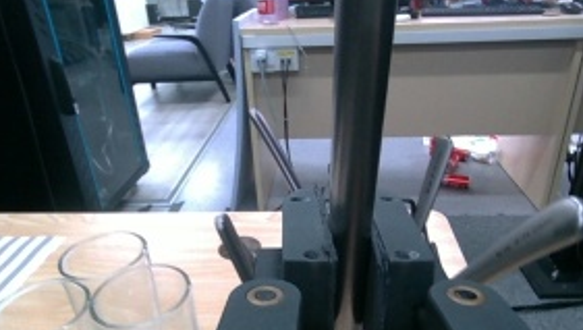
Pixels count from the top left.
Query: depth from camera for the spot at pixel <5, 324>
I need it in metres. A rough figure will do.
Result: 0.3 meters, roughly.
Query: Please tell me the depth of the spot at pixel <200, 179> as seen from the camera. I need it in metres. A rough figure will do.
Result: 2.3 meters.
Query: Which is farther out, the spot at pixel <50, 169> or the spot at pixel <75, 289>?
Result: The farther one is the spot at pixel <50, 169>.
Query: What is the distance between the camera and the spot at pixel <276, 204> (metres)? A rough figure will do.
Result: Around 1.9 meters.
Query: how far past the spot at pixel <567, 272> is the spot at pixel <117, 167>, depth-wise
I need it in metres. A rough figure will do.
Result: by 0.6 meters
